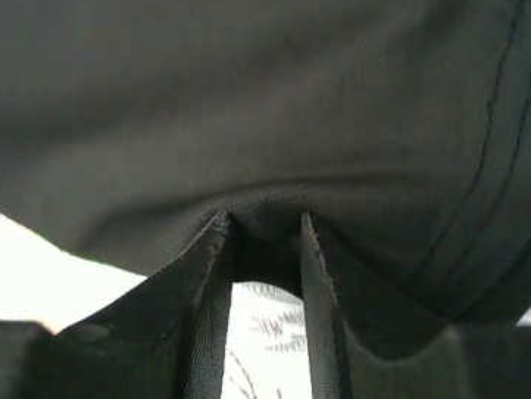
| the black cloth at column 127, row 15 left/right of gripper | left |
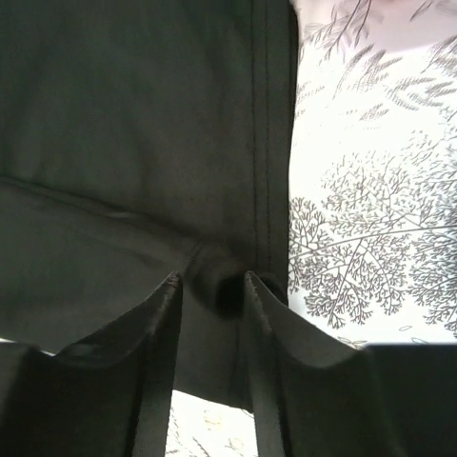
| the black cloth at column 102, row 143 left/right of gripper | left |
